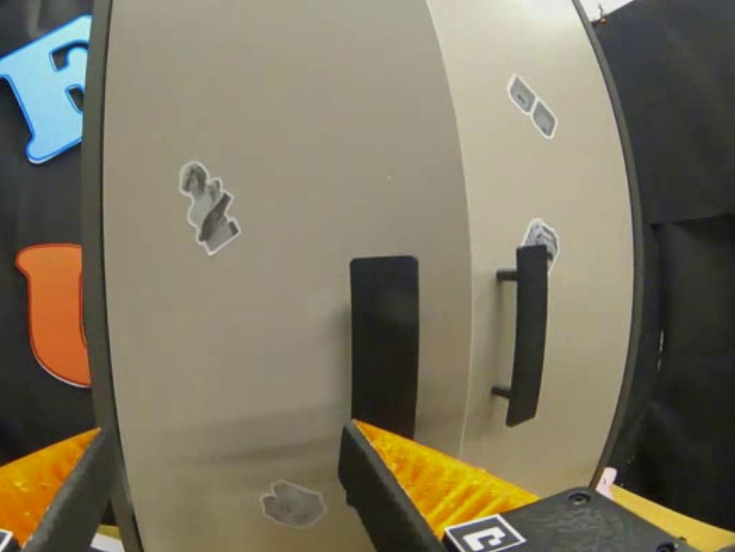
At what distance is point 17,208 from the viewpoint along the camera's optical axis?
609mm

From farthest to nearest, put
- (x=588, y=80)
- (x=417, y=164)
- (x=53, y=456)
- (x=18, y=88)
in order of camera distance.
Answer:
(x=18, y=88) > (x=588, y=80) > (x=417, y=164) > (x=53, y=456)

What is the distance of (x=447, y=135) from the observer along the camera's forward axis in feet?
0.749

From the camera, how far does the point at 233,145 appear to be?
0.810 ft

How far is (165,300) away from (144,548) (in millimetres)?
255

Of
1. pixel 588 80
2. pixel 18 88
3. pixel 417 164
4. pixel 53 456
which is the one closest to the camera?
pixel 53 456

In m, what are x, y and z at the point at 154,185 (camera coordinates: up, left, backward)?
(0.066, 0.134, -0.257)

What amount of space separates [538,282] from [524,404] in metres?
0.076

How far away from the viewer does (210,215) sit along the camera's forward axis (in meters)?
0.252

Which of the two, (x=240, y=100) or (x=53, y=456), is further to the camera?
(x=240, y=100)

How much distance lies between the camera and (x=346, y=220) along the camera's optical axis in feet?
0.781

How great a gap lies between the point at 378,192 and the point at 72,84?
780 mm

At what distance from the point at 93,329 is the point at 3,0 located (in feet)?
3.150

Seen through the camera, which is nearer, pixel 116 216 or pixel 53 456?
pixel 53 456

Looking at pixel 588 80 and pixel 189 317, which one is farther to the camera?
pixel 588 80

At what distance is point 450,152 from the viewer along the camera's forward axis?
22.9 centimetres

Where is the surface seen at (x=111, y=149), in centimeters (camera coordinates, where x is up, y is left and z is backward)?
(9.9, 17.2, -25.8)

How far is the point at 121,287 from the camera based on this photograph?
0.264 m

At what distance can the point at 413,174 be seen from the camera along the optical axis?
0.231 m

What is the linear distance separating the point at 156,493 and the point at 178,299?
174mm

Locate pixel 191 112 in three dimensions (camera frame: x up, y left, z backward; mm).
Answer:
(118, 107, -250)

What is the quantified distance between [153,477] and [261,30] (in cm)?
35.8

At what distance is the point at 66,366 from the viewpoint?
63.8cm
